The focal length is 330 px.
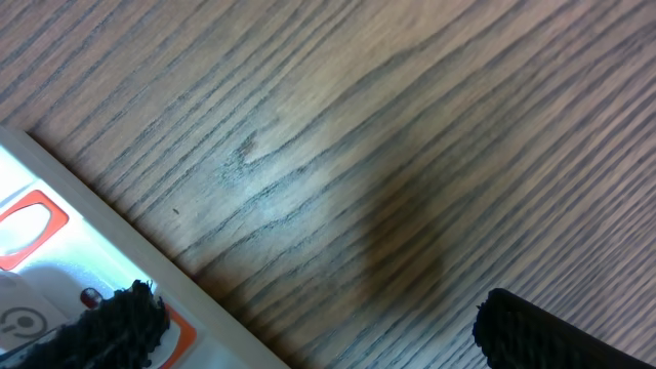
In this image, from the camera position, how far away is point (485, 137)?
0.394 feet

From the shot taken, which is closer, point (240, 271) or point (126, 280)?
point (126, 280)

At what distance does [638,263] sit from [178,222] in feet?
0.545

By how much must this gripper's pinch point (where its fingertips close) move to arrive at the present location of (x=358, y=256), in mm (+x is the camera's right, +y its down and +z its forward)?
(12, -8, 26)

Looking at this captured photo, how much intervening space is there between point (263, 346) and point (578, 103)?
14.3 centimetres

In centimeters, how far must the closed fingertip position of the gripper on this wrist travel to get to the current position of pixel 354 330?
3.3

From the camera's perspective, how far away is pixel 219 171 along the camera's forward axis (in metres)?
0.123

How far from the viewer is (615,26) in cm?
11.9

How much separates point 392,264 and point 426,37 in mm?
84

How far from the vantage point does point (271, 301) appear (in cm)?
12.1

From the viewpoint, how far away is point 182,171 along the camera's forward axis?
124mm

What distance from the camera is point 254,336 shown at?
0.119 m

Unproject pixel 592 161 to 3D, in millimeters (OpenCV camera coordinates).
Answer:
(96, -8, 118)

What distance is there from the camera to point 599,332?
0.383ft

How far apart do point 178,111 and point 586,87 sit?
5.91 inches

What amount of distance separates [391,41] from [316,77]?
3.1 centimetres

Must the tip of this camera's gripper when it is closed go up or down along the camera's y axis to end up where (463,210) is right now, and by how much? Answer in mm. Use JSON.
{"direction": "up", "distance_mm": 25}

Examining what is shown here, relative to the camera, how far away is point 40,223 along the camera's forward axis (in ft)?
0.334

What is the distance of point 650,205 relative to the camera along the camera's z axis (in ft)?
0.385

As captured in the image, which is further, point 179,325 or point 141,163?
point 141,163

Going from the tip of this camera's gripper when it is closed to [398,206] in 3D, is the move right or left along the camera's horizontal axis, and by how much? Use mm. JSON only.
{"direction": "right", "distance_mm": 27}

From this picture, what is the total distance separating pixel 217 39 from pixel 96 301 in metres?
0.098

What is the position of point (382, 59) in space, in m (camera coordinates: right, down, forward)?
(0.021, -0.045, 0.122)

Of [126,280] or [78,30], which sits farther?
[78,30]

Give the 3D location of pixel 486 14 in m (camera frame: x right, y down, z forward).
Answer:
(0.059, -0.062, 0.121)
